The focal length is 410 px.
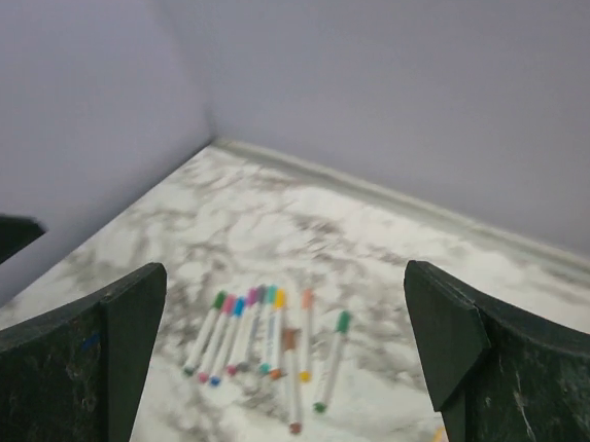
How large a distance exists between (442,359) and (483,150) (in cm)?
44.0

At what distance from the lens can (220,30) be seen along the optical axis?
0.674 m

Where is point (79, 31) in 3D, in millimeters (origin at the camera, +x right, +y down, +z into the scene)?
(-359, -317, 674)

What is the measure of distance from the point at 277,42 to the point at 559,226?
0.461 metres

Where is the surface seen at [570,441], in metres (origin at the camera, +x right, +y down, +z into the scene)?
(0.044, 0.035, 0.063)

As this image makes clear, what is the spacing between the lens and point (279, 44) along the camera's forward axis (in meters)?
0.602

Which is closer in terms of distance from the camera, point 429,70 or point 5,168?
point 429,70

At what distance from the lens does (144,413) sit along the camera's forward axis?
49.2 centimetres

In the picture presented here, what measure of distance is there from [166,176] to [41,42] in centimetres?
32.8

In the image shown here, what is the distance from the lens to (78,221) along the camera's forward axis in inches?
30.71

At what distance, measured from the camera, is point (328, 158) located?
0.718 meters

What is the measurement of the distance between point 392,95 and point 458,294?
46.5cm

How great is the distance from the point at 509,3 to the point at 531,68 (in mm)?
66

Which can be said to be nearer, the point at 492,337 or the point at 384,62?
the point at 492,337

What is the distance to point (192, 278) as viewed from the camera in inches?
24.84

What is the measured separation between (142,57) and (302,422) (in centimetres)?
68.7

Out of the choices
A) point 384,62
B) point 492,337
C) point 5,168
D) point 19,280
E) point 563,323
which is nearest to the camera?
point 492,337

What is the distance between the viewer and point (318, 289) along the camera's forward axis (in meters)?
0.551

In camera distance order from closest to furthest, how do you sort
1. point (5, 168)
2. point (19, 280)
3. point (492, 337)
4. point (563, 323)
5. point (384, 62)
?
point (492, 337), point (563, 323), point (384, 62), point (5, 168), point (19, 280)

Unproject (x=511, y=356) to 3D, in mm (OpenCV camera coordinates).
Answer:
(41, 26, 75)

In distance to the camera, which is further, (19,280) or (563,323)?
(19,280)

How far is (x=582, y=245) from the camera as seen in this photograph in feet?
1.574

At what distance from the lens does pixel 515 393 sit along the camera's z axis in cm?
7.4
